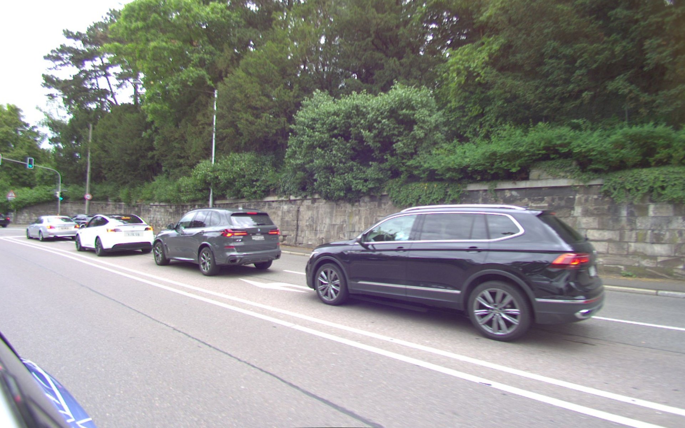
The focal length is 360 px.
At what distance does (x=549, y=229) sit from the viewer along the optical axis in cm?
423

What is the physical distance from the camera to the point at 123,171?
3185 centimetres

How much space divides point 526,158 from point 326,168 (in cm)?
750

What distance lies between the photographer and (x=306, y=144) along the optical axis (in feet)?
49.6

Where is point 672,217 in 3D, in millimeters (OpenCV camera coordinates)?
(7769, 102, 8252)

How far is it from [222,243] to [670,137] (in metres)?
10.8

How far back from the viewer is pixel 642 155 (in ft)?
28.2

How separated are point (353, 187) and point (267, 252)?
5.45 m

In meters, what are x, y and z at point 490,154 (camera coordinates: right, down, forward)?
(4.49, -1.67, 10.43)

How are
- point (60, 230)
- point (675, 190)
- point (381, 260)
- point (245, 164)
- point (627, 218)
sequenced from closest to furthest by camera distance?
point (381, 260) < point (675, 190) < point (627, 218) < point (245, 164) < point (60, 230)

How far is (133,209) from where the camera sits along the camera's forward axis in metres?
32.3

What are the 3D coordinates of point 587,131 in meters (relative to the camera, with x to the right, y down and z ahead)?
(6.71, -2.11, 9.56)

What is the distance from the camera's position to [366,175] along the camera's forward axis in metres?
14.0

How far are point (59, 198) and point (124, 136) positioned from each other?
43.8 feet

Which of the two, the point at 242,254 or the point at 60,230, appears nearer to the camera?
the point at 242,254

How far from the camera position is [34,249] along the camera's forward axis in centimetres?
1716

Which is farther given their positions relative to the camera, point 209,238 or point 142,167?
point 142,167

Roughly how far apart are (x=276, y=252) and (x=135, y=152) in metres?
26.0

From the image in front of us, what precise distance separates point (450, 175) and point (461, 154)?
78 centimetres

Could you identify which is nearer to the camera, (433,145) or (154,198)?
(433,145)

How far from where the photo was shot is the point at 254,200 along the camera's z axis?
19104mm

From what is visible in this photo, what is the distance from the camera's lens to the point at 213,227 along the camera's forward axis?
922 centimetres

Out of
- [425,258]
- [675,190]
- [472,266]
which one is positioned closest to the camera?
[472,266]
